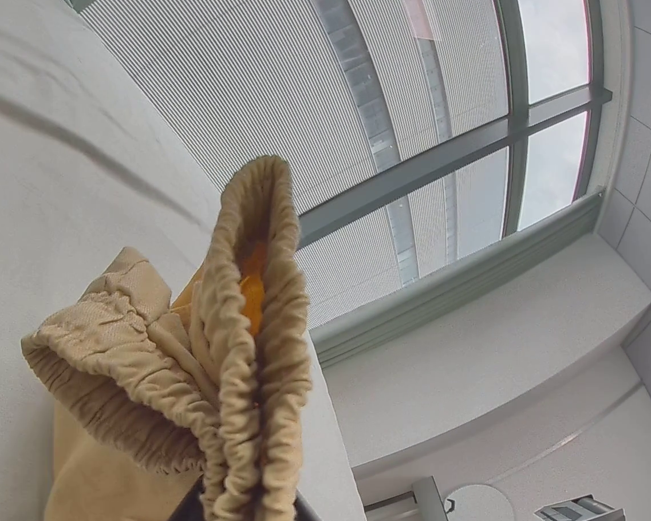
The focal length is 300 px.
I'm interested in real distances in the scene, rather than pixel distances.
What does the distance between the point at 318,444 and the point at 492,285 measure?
195.1cm

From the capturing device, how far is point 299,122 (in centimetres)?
122.8

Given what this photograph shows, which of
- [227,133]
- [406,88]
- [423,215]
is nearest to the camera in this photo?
[227,133]

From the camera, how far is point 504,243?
1984 mm

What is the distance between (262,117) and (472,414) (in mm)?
2044

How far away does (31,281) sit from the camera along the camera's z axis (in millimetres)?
167

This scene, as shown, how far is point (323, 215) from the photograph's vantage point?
5.027 feet

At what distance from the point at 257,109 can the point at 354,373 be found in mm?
1767

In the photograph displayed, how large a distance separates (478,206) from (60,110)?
2051 mm

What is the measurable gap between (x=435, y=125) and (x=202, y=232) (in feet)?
4.388

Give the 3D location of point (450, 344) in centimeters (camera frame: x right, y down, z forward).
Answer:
(90.7, 55.6, 205.5)

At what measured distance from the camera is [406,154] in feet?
5.067

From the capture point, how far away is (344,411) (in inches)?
75.99

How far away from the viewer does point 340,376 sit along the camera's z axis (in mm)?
2091

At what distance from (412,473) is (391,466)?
0.691ft

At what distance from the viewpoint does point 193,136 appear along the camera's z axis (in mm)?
1066

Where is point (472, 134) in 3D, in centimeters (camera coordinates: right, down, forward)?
(80.6, -68.1, 157.5)

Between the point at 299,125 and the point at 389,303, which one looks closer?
the point at 299,125

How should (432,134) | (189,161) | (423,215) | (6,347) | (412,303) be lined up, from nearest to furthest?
(6,347) < (189,161) < (432,134) < (423,215) < (412,303)

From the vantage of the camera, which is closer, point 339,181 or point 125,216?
point 125,216

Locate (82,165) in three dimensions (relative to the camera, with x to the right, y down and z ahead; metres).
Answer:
(-0.310, -0.147, 0.309)

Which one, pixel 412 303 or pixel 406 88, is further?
pixel 412 303

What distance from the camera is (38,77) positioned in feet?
0.914
